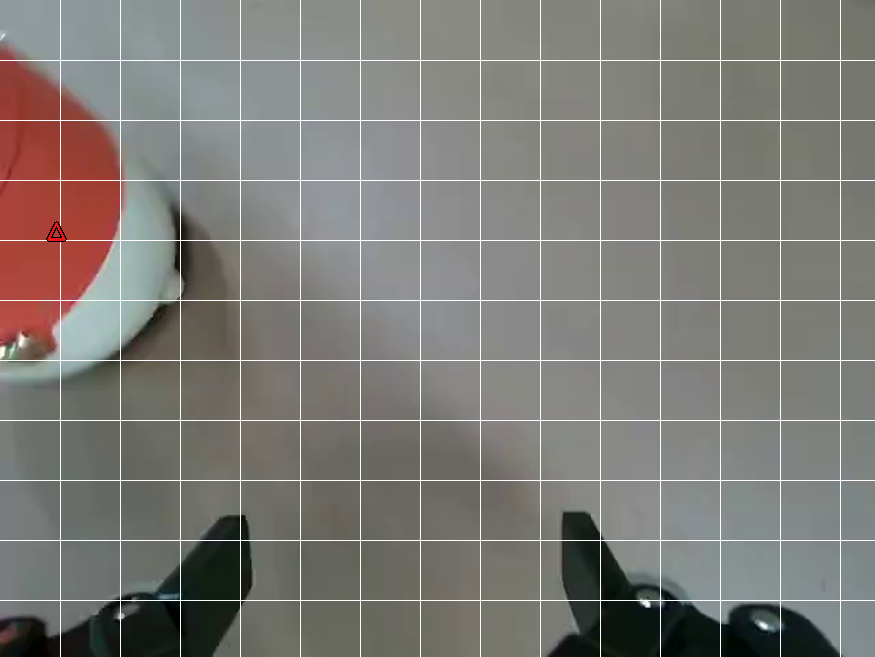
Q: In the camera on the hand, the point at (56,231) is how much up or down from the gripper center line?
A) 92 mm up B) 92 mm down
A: A
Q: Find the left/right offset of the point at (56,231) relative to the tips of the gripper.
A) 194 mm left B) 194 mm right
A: A
